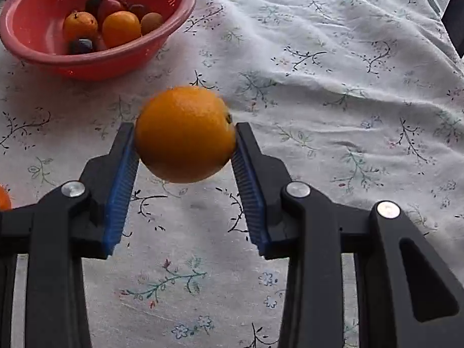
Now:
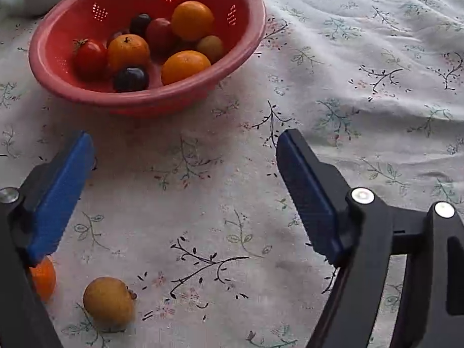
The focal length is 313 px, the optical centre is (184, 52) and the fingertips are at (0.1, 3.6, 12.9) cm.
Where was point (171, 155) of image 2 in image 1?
[111, 111]
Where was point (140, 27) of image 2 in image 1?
[94, 5]
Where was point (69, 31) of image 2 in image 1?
[33, 6]
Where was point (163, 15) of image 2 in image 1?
out of view
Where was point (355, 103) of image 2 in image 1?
[273, 76]
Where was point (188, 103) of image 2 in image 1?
[126, 67]
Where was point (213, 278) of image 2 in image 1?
[136, 211]
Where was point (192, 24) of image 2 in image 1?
[137, 4]
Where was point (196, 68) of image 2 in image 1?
[131, 36]
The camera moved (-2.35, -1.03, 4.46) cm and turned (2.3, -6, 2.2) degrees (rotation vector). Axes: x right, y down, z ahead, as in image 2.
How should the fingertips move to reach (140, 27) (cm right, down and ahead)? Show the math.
In image 1: (94, 5)
Lens distortion: too large to triangulate
Depth ≈ 29.9 cm
Right of the camera = (x - centre x) × depth / focal length = (140 - 184) × 29.9 / 313 = -4.2 cm
Down from the camera = (y - centre y) × depth / focal length = (27 - 52) × 29.9 / 313 = -2.4 cm
Offset = (right, down, depth) - fingertips = (-4.2, -2.4, 29.9) - (0.1, 3.6, 12.9) = (-4.3, -6.0, 17.0) cm
Between the fingers? no
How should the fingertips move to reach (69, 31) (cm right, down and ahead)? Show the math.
In image 1: (33, 6)
Lens distortion: too large to triangulate
Depth ≈ 27.6 cm
Right of the camera ≈ -10.7 cm
Down from the camera ≈ -1.9 cm
Offset = (right, down, depth) - fingertips = (-10.7, -1.9, 27.6) - (0.1, 3.6, 12.9) = (-10.8, -5.5, 14.7) cm
Between the fingers? no
